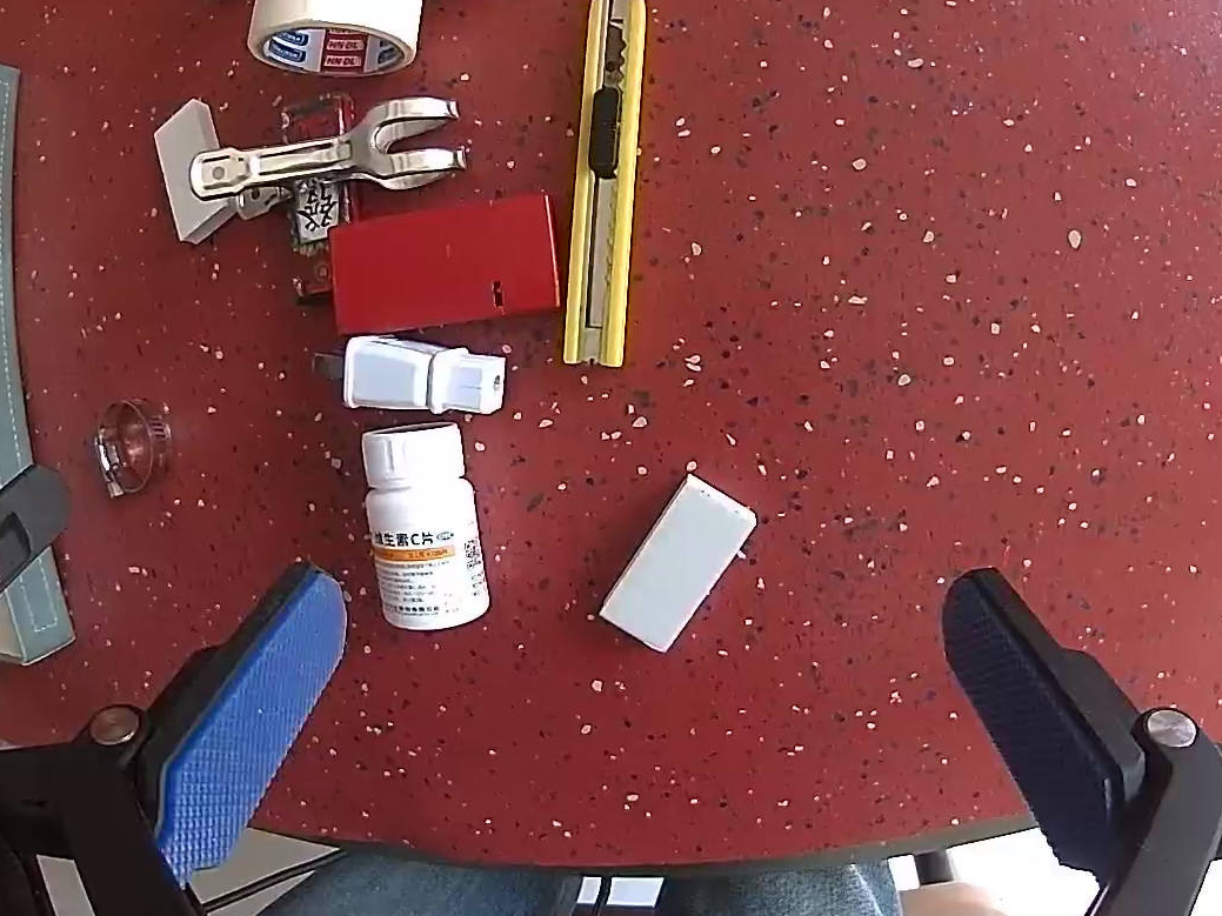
Determine the physical width of the white block seen at (678, 560). Measure in mm.
24 millimetres
dist the white block seen at (678, 560) to the red box seen at (446, 261)? Measure in mm.
108 millimetres
Which is at a greater distance from the camera, the tape roll seen at (338, 2) or the metal clip seen at (328, 155)?
The metal clip
Is the white pill bottle seen at (423, 528) farther from the camera than the metal hose clamp seen at (131, 446), or is it the other way around?
The metal hose clamp
